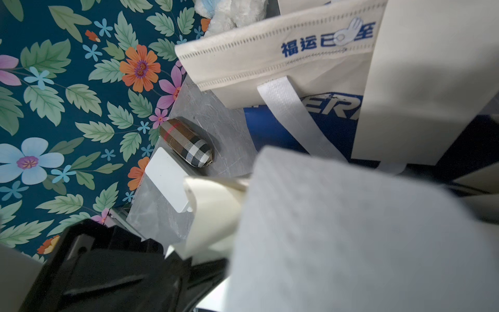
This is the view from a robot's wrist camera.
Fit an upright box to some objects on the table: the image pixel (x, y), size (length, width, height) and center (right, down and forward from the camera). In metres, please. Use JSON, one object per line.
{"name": "plaid pouch", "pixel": [194, 150], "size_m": [0.157, 0.056, 0.040], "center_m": [-0.142, -0.029, 0.414]}

